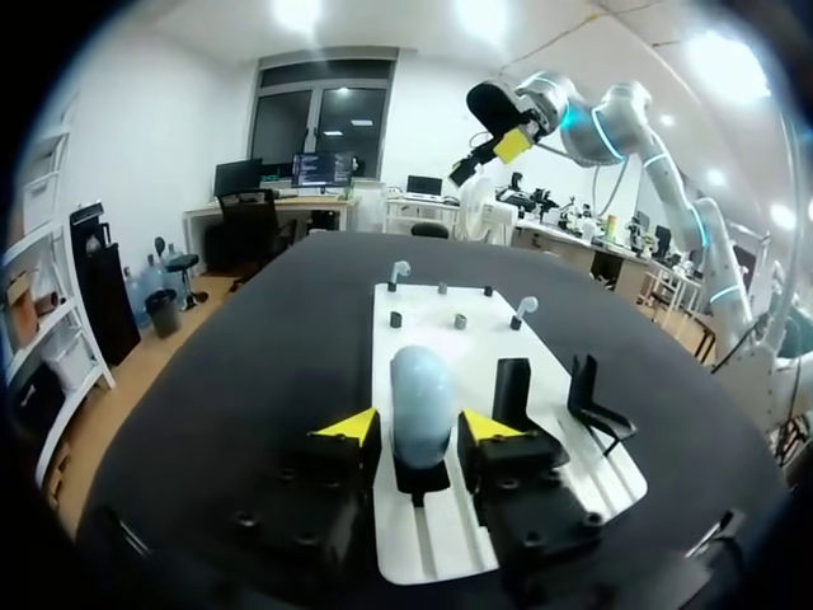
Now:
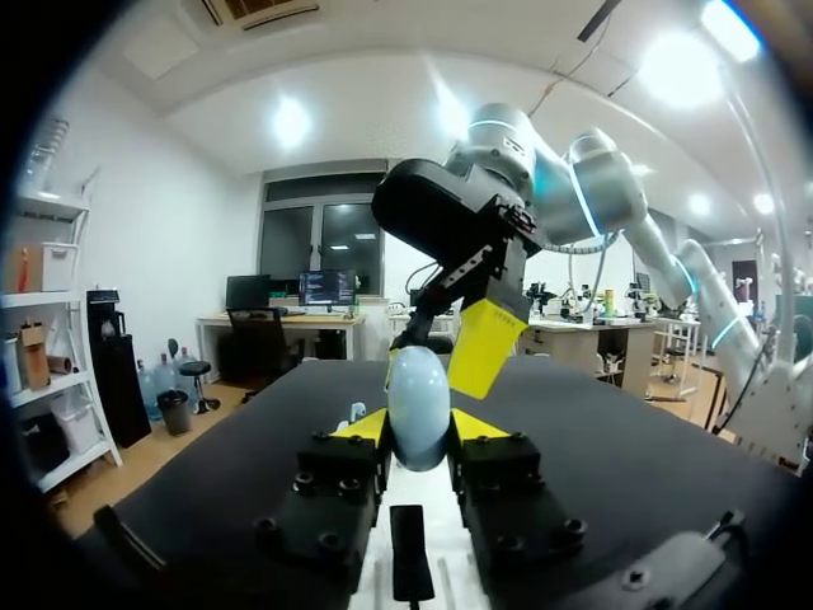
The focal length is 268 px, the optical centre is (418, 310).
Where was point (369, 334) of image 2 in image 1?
[362, 217]
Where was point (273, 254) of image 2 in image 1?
[266, 138]
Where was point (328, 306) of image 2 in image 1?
[322, 188]
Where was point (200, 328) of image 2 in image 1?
[187, 221]
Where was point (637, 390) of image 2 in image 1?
hidden
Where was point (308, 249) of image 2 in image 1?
[303, 132]
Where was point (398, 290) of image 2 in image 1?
[395, 175]
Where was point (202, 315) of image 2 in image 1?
[189, 208]
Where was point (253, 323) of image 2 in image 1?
[243, 207]
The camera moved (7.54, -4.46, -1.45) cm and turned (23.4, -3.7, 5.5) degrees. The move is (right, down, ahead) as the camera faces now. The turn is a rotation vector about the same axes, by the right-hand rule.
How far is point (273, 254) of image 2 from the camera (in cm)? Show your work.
Same point in image 1: (266, 138)
Lens distortion: too large to triangulate
Estimated depth: about 279.5 cm
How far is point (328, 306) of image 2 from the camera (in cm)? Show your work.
Same point in image 1: (322, 188)
Lens distortion: too large to triangulate
Estimated depth: about 229.4 cm
